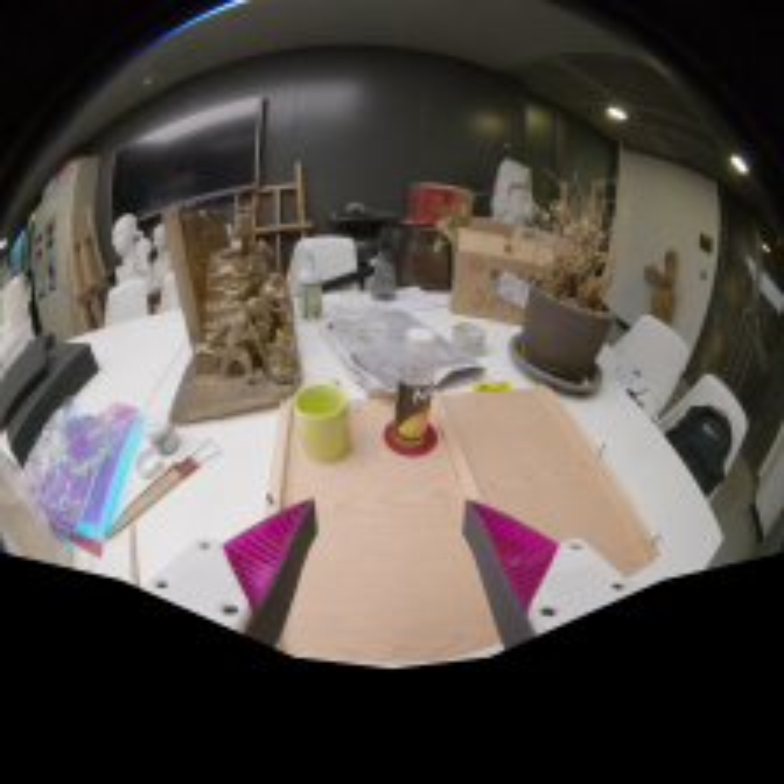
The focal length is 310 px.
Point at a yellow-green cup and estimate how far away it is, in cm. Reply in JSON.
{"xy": [323, 425], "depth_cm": 40.5}
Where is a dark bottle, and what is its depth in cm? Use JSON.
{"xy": [414, 418], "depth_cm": 45.6}
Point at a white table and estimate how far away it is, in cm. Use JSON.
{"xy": [211, 439], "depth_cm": 46.8}
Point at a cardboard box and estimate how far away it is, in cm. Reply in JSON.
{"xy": [512, 267], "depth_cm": 81.8}
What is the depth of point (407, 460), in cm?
46.8
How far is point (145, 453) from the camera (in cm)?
40.3
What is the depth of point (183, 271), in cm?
44.5
